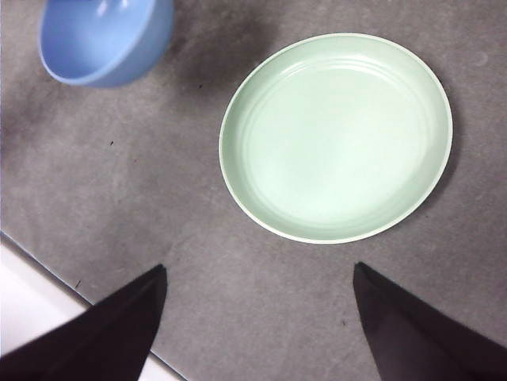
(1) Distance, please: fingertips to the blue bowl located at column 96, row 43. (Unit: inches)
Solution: 13.3 in.
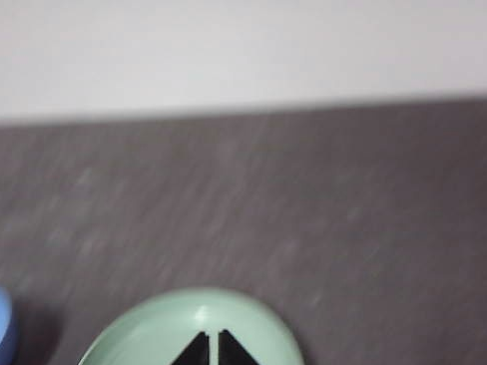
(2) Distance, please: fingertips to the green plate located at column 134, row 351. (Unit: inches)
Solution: 12.7 in.
